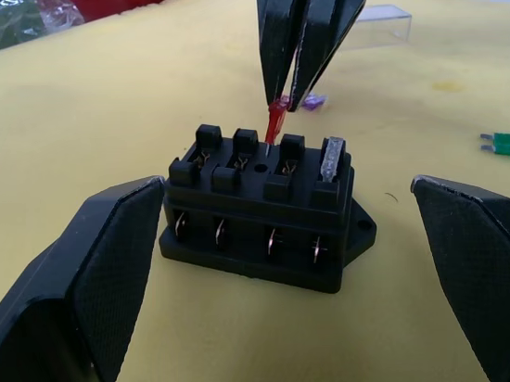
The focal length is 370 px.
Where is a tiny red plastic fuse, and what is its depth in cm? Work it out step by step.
Pixel: (275, 122)
Edge pixels: (274, 142), (279, 98)
Span in the image = √((279 - 274)² + (142 - 98)²) = 44 px
Physical span ≈ 1.7 cm
Depth = focal length · physical span / span in the image = 370 · 1.7 / 44 = 14.3 cm
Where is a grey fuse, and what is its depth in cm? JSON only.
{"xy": [330, 159], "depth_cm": 12.3}
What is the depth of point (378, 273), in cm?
13.0
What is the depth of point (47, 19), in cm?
38.9
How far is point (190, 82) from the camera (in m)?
0.27
